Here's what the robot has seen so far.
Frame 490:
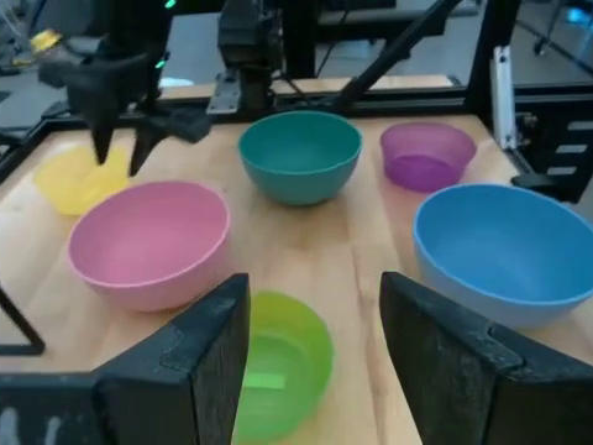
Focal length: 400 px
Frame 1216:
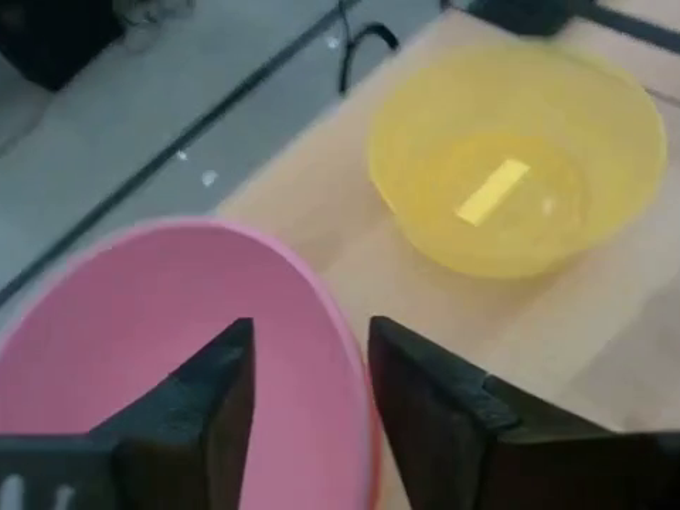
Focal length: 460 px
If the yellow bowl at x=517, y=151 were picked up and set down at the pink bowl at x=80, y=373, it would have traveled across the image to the left.
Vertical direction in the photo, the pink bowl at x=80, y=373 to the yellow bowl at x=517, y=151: up.
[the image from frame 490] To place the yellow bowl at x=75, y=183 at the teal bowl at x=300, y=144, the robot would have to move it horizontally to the right in the image.
